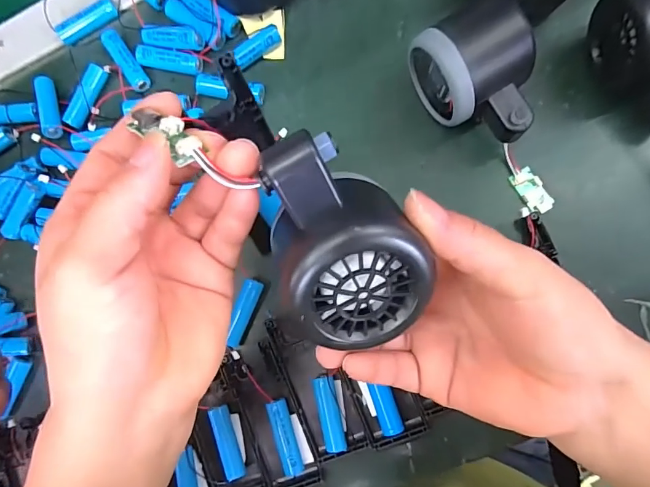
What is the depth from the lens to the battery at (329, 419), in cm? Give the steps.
Edge pixels: (321, 376), (338, 454)
Real size across the view ≈ 5.4 cm
Apparent size = √((338 - 321)² + (454 - 376)²) = 80 px
Focal length ≈ 430 px
Depth = focal length × real size / apparent size = 430 × 5.4 / 80 = 29.0 cm
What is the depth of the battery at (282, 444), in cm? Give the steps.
Edge pixels: (274, 400), (296, 477)
Real size across the view ≈ 5.5 cm
Apparent size = √((296 - 274)² + (477 - 400)²) = 80 px
Depth = focal length × real size / apparent size = 430 × 5.5 / 80 = 29.6 cm
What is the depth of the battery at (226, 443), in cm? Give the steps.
Edge pixels: (216, 407), (237, 480)
Real size across the view ≈ 5.3 cm
Apparent size = √((237 - 216)² + (480 - 407)²) = 76 px
Depth = focal length × real size / apparent size = 430 × 5.3 / 76 = 30.0 cm
